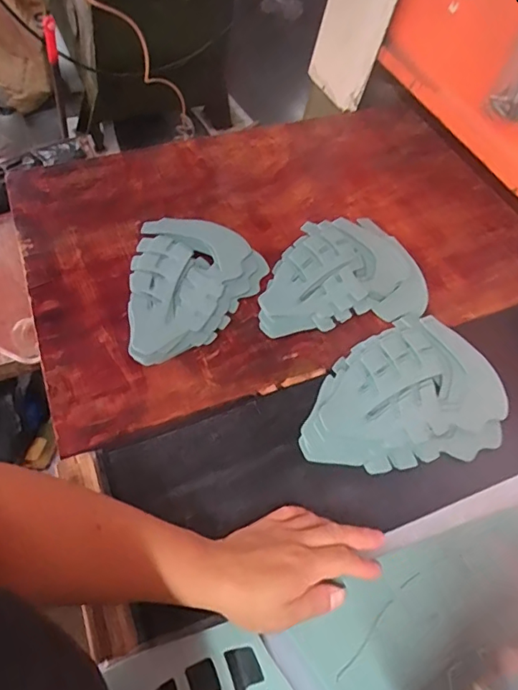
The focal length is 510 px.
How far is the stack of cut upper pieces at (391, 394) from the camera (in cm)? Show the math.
Edge pixels: (309, 413), (508, 413)
Real size ≈ 20.3 cm
Size in the image = 508 - 309 = 199 px
Distance from the camera = focal length × real size / size in the image = 510 × 20.3 / 199 = 52.0 cm
